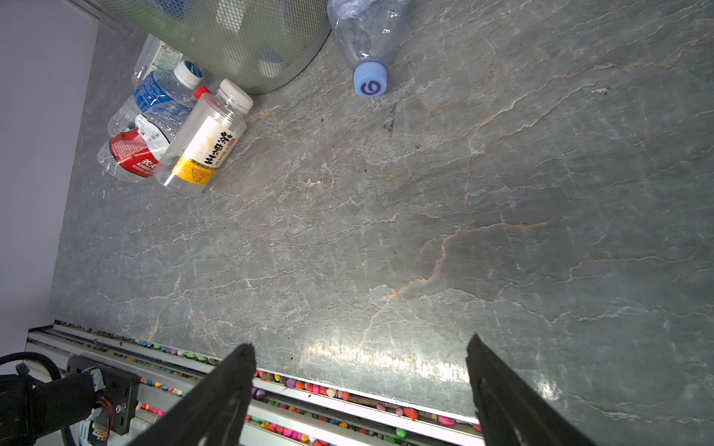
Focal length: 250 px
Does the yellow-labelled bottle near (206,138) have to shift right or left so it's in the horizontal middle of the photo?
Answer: Right
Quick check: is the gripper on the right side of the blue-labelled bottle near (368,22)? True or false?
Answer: False
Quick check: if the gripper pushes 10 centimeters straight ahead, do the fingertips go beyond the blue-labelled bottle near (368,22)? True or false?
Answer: False
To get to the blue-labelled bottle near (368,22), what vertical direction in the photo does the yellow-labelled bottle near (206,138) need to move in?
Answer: Up
